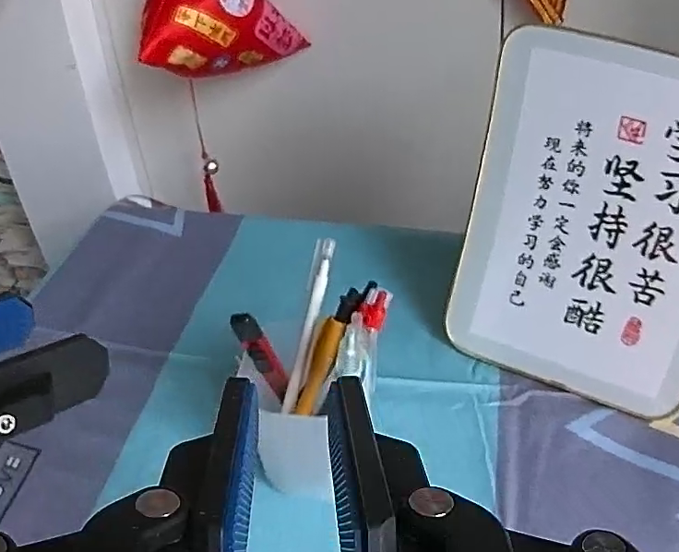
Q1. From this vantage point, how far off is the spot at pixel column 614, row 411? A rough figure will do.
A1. Looking through the camera, the spot at pixel column 614, row 411 is about 36 centimetres away.

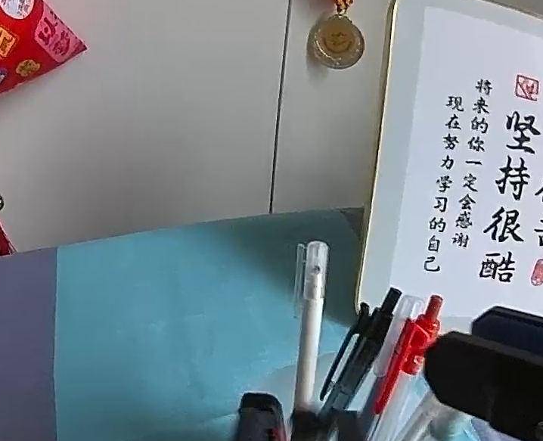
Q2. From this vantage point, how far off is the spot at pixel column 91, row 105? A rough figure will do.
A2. Looking through the camera, the spot at pixel column 91, row 105 is about 50 centimetres away.

